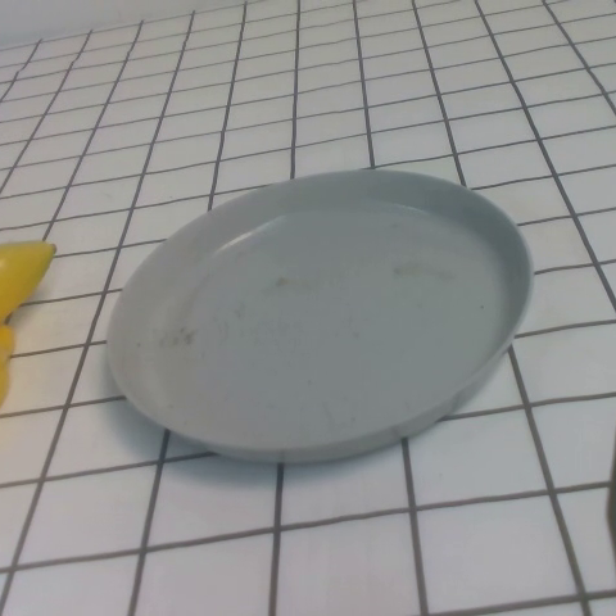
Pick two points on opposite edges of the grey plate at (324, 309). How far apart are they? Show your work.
Physical size ≈ 18.7 cm
Edge pixels: (110, 371), (532, 266)
Size in pixels = sqrt((532 - 110)^2 + (371 - 266)^2) = 435 px
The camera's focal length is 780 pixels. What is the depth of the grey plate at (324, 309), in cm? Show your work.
Distance = focal length * physical size / size in pixels = 780 * 18.7 / 435 = 33.5 cm
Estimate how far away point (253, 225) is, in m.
0.416
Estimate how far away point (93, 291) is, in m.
0.407
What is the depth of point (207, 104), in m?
0.562
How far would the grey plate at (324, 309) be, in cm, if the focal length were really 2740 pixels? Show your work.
Distance = focal length * physical size / size in pixels = 2740 * 18.7 / 435 = 117.8 cm
